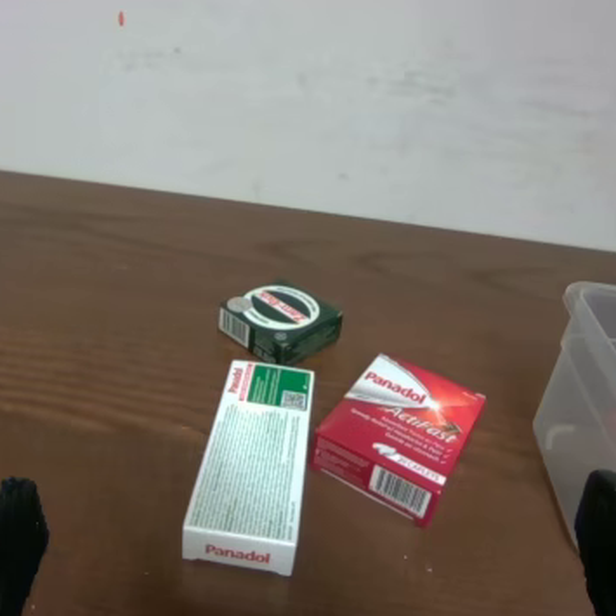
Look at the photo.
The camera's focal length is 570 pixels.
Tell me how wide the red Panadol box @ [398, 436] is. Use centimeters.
About 6.9 cm.
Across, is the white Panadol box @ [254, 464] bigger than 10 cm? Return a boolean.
False
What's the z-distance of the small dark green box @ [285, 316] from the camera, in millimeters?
About 387 mm.
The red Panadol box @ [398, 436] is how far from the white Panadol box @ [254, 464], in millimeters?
About 78 mm.
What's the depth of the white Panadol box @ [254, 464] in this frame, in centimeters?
About 27.7 cm.
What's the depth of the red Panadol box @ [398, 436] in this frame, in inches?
About 11.8 in.
